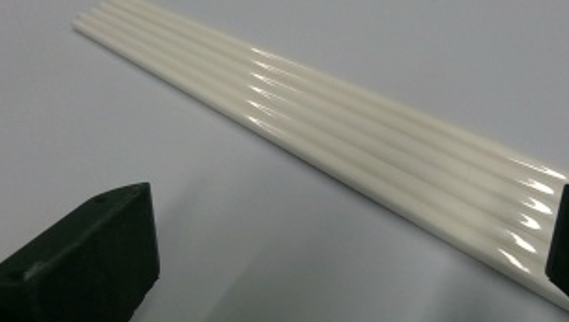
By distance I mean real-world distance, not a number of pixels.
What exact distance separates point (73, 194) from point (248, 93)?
0.07m

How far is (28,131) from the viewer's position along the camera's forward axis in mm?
149

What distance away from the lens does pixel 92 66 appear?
166mm

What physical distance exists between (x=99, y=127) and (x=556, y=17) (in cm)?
19.9

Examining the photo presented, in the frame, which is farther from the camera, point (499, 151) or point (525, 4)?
point (525, 4)

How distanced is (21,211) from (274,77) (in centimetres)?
9.5

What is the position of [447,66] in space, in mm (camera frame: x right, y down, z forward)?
(67, -39, 161)

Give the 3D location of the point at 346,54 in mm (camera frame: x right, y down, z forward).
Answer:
(26, -44, 165)

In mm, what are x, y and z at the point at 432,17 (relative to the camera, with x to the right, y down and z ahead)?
(66, -64, 177)

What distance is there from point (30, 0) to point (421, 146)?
0.588 ft

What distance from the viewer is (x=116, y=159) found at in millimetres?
142

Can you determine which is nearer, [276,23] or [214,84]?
[214,84]

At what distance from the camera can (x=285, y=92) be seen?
0.15 m

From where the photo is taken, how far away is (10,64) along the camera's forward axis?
167 mm

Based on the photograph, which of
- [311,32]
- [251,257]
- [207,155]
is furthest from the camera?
[311,32]

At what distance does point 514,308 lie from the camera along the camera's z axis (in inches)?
4.34

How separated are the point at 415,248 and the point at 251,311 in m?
0.05

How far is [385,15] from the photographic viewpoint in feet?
0.59

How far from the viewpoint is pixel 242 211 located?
13.0cm

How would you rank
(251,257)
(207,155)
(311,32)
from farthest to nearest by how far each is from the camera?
1. (311,32)
2. (207,155)
3. (251,257)

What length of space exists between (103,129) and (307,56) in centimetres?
8.2

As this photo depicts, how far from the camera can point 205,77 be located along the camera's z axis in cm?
15.7

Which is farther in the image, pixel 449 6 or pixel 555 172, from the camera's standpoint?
pixel 449 6
